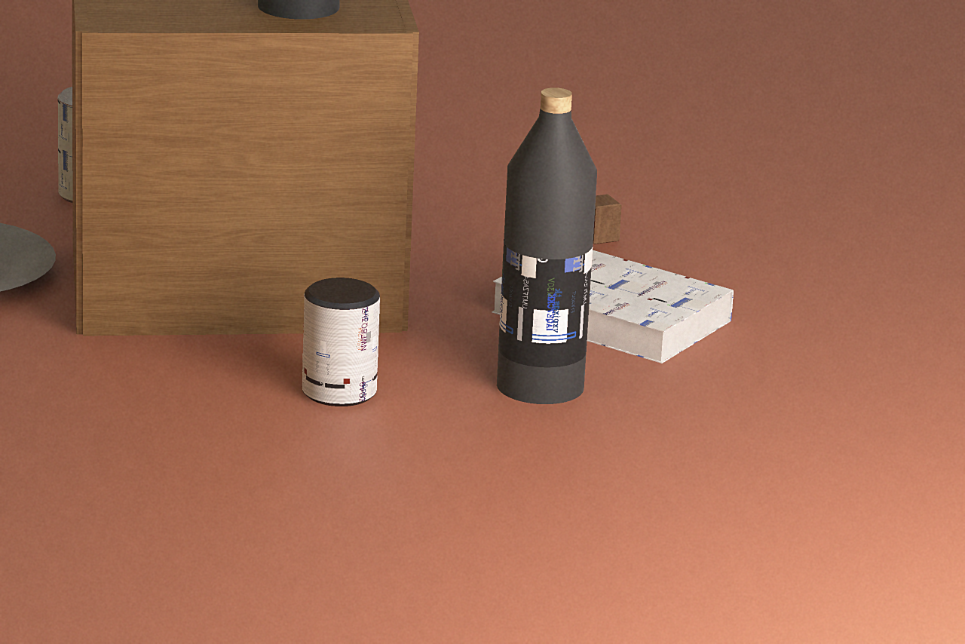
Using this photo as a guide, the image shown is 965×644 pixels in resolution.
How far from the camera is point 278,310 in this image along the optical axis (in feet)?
11.307

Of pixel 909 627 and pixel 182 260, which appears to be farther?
pixel 182 260

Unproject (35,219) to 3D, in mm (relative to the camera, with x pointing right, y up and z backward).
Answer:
(-496, 113, -3719)

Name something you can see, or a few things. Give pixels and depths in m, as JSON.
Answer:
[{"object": "bottle", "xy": [547, 259], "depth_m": 3.264}, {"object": "can", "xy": [341, 341], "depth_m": 3.267}]

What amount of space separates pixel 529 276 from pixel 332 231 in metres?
0.251

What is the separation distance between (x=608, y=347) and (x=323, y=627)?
2.240 ft

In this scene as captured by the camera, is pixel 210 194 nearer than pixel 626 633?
No

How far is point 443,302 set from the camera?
11.661 ft

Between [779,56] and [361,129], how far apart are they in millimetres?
1118

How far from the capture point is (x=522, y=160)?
10.658 ft

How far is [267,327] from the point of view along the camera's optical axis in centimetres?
345.2

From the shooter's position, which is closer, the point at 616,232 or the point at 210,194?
the point at 210,194

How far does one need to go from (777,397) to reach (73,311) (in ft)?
2.416

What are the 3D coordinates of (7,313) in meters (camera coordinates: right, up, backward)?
(-0.492, 0.009, -3.475)

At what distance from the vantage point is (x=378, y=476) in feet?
10.359

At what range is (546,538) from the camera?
305.3cm

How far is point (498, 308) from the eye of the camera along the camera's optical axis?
3529 mm

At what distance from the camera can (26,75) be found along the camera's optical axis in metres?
4.165
